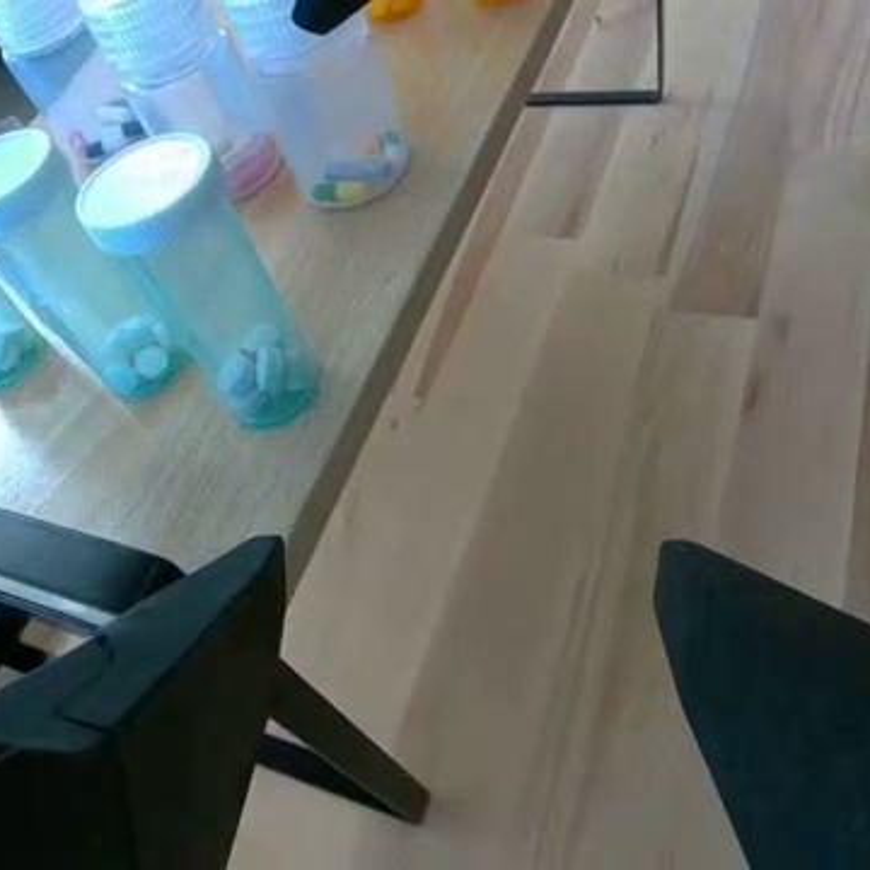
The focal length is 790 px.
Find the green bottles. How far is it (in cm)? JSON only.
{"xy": [126, 247], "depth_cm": 13.4}
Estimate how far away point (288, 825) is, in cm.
27.2
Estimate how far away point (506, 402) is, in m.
0.35
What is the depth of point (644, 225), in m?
0.39
